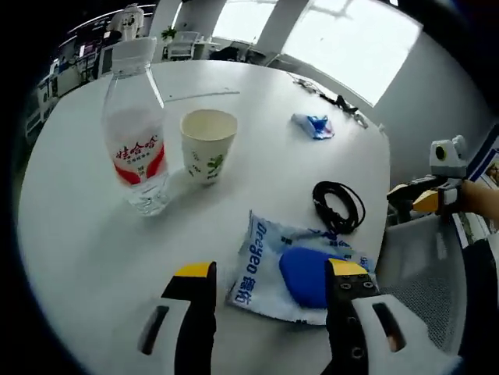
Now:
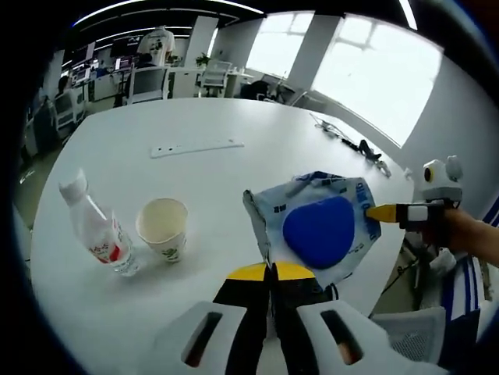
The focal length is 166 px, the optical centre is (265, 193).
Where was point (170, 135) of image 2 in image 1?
[164, 88]
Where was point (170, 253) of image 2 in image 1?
[215, 164]
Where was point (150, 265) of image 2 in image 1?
[181, 194]
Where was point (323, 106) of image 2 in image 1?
[295, 68]
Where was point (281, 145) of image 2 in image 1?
[270, 94]
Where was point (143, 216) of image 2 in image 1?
[181, 127]
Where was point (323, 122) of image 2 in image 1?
[299, 80]
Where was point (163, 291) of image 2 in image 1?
[204, 218]
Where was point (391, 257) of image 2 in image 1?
[384, 186]
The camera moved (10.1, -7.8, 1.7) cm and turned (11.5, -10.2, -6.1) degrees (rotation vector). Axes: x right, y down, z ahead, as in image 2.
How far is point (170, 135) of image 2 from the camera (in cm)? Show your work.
Same point in image 1: (164, 88)
Lens distortion: too large to triangulate
Depth ≈ 44.2 cm
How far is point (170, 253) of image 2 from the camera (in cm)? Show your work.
Same point in image 1: (215, 164)
Lens distortion: too large to triangulate
Depth ≈ 18.2 cm
